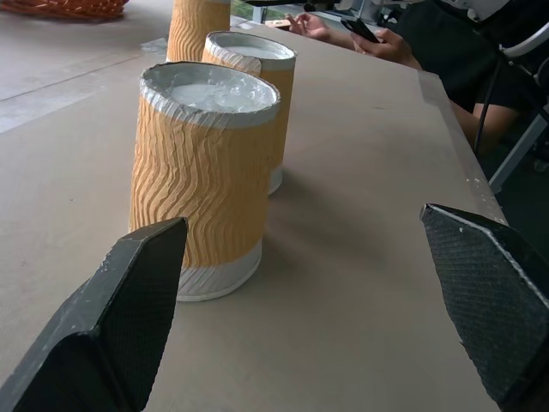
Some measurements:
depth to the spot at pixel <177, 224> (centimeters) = 9.7
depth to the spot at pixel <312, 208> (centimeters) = 22.6
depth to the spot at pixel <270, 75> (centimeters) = 19.1
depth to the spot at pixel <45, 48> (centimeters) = 34.1
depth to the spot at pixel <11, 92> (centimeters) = 26.1
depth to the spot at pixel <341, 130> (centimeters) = 34.2
